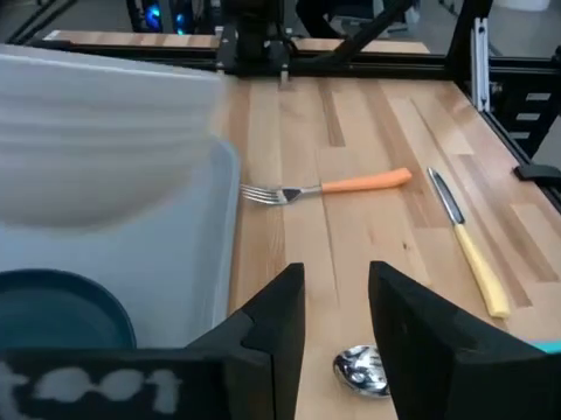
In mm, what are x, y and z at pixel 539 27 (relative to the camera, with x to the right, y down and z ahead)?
(2418, -1710, 3357)

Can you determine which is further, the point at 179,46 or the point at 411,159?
the point at 179,46

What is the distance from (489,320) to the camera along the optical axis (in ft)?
1.03

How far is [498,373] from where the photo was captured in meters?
0.05

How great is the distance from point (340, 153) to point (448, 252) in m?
0.19

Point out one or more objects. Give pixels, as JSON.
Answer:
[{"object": "white bowl", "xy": [69, 139]}]

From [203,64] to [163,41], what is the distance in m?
0.16

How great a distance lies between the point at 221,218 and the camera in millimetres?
386

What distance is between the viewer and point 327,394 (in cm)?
27.1

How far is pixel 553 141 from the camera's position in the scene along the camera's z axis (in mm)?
2096

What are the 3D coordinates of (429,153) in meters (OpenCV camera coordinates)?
(0.202, -0.077, 0.500)

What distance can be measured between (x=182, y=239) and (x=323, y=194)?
163 mm

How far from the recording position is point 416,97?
2.035 ft

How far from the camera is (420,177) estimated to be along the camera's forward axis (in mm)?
460

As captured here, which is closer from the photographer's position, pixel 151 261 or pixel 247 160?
pixel 151 261

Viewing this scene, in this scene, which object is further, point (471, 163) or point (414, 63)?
point (414, 63)

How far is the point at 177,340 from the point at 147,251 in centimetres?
10.1

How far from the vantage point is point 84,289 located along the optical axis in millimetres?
298
